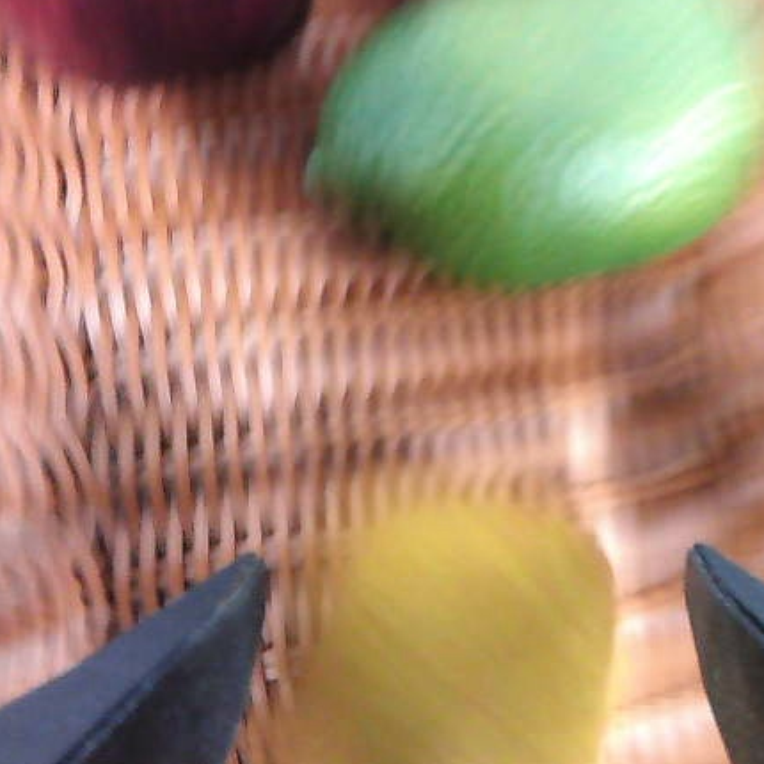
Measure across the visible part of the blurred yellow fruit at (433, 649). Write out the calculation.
Physical size ≈ 4.8 cm
Endpoints: (308, 649), (613, 649)
Size in the image = 613 - 308 = 305 px
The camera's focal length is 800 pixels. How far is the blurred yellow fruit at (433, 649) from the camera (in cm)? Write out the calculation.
Depth = focal length · physical size / size in the image = 800 · 4.8 / 305 = 12.6 cm
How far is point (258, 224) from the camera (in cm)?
16.9
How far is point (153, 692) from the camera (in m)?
0.09
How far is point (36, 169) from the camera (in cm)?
15.8
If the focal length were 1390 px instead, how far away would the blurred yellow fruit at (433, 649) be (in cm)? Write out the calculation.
Depth = focal length · physical size / size in the image = 1390 · 4.8 / 305 = 21.9 cm
